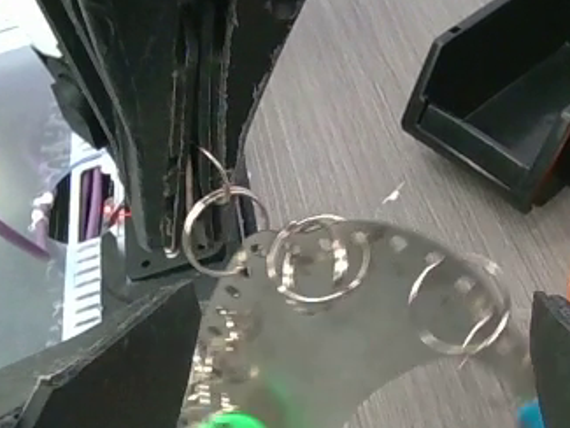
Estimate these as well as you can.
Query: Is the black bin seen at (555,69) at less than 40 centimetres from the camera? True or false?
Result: false
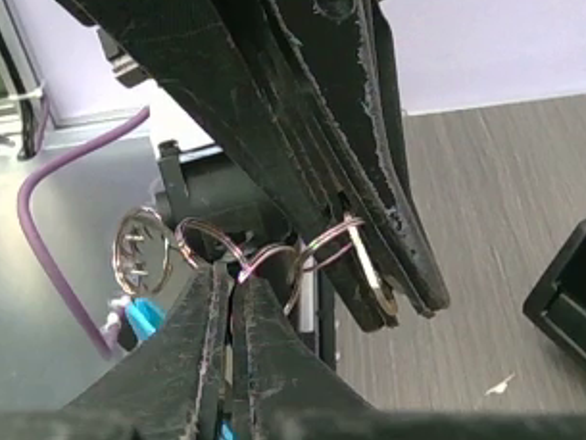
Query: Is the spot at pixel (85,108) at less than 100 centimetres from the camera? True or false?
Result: true
